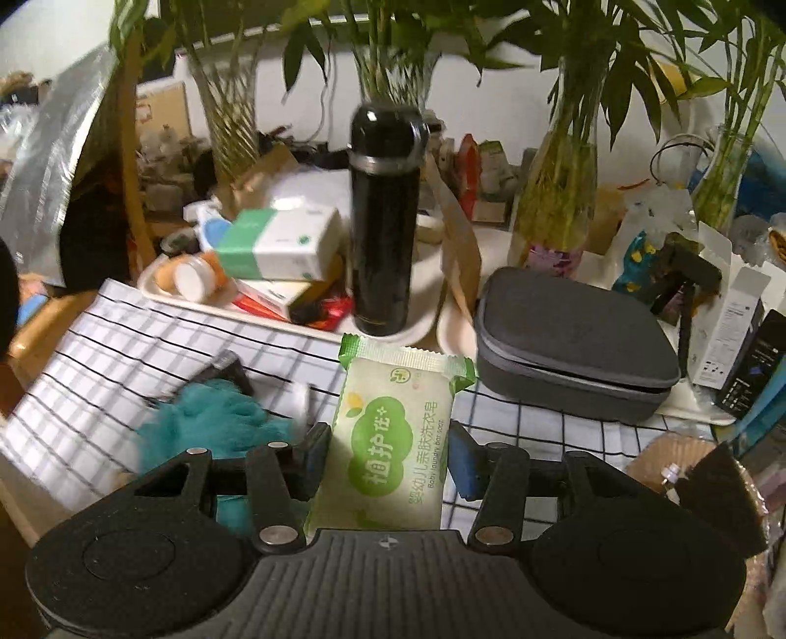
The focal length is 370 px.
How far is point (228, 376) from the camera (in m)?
0.312
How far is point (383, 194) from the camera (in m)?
0.293
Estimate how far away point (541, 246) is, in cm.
42.9
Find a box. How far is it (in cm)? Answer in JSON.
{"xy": [293, 245], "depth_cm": 37.7}
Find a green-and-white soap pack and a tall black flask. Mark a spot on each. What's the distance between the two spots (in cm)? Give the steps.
Green-and-white soap pack: at (386, 467), depth ≈ 12.1 cm
Tall black flask: at (388, 136), depth ≈ 25.5 cm
Difference in the image plane ≈ 20.2 cm
Depth difference = 25.5 − 12.1 = 13.4 cm
Distance = √(difference in the image plane² + depth difference²) = √(20.2² + 13.4²) = 24.2 cm
